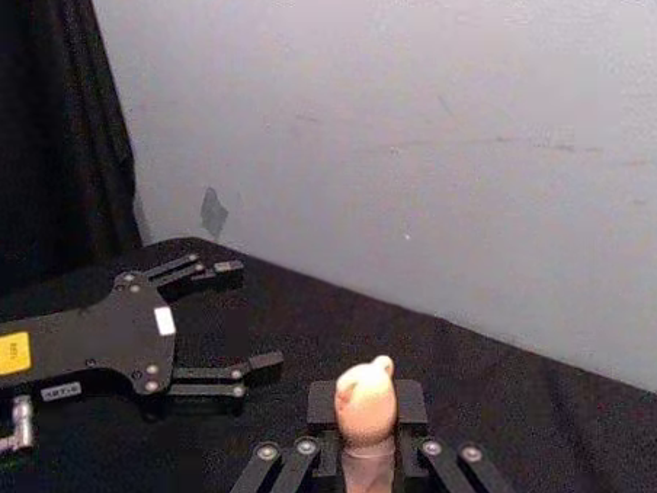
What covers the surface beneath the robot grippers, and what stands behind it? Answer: The surface is covered in a black cloth, with a plain pale grey wall or panel behind it.
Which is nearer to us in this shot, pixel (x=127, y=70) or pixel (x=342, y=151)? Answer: pixel (x=342, y=151)
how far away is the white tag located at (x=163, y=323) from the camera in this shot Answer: 31.4 centimeters
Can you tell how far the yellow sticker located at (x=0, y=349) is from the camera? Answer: 28.9 centimeters
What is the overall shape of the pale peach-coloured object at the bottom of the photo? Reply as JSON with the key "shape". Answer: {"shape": "rounded"}
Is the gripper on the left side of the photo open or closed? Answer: Open
